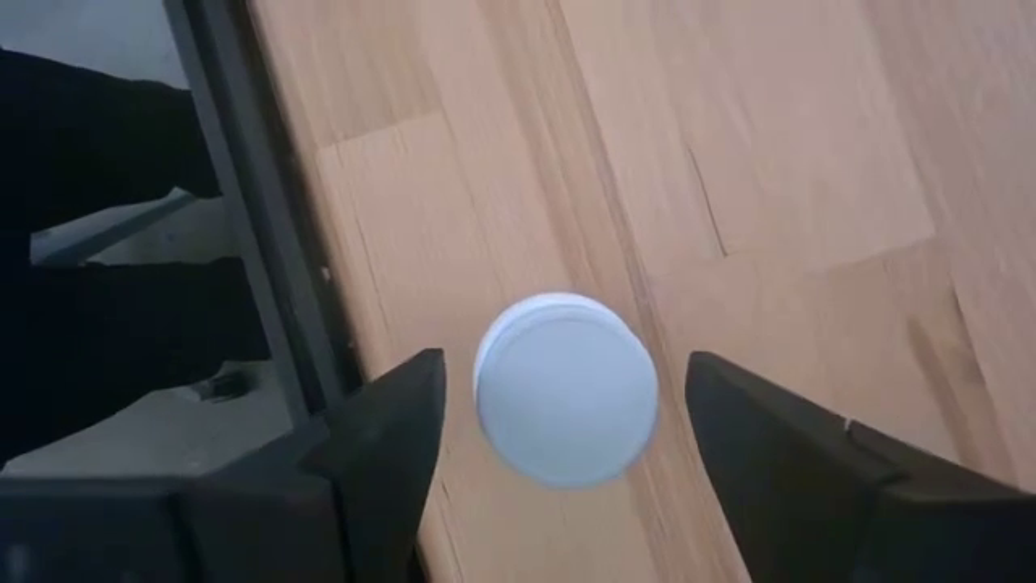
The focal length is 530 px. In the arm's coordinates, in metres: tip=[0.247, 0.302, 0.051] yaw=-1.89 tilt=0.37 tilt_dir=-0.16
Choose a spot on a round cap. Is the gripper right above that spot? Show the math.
Round cap: at (567, 379)
Where the gripper would land: (567, 380)
Offset right in the image ≈ -0.001 m
Offset up in the image ≈ 0.002 m
Image right, in the arm's axes = (cos(yaw), sin(yaw)) = (cos(-1.89), sin(-1.89)) = (-0.314, -0.949)
Image up, in the arm's axes = (-sin(yaw), cos(yaw)) = (0.949, -0.314)
Move = offset right · image right + offset up · image up = -0.001 · (-0.314, -0.949) + 0.002 · (0.949, -0.314) = (0.002, 0.000) m
Goal = tip + move = (0.247, 0.302) + (0.002, 0.000) = (0.249, 0.302) m
Length of the move = √(0.002² + 0.000²) = 0.002 m
Lined up (within 0.02 m)? 0.002 < 0.02, so yes
